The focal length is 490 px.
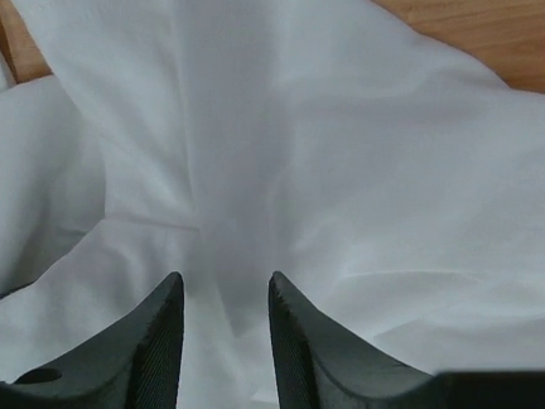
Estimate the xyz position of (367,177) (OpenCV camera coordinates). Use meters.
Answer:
(0.029, -0.008, 0.154)

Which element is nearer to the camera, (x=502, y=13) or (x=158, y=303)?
(x=158, y=303)

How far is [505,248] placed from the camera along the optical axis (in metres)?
0.160

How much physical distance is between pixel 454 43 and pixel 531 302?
0.312 feet

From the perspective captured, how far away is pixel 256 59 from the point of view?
0.455 feet

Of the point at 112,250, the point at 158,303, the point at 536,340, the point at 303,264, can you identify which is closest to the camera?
the point at 158,303

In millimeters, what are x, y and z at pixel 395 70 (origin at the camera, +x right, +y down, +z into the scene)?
(35, -38, 144)

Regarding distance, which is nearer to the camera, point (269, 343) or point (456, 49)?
point (456, 49)

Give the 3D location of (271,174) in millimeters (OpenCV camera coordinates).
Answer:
(0, -9, 151)

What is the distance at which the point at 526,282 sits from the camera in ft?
0.559

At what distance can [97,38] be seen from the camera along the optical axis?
5.18 inches

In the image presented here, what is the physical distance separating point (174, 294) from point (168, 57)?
0.066m

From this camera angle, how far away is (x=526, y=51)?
150 millimetres

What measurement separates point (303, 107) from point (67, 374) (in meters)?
0.102

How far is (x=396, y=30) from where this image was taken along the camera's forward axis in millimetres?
141

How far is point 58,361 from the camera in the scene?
0.256 ft

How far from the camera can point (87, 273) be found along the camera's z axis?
13.4 centimetres

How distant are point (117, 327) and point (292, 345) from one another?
0.035 metres

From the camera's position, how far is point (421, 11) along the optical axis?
0.141 meters

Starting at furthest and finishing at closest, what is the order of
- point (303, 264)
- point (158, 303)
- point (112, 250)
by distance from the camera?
point (303, 264) > point (112, 250) > point (158, 303)

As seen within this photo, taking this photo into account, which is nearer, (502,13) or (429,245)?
(502,13)

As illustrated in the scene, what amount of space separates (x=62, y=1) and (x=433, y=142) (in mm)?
112

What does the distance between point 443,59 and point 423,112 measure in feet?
0.052
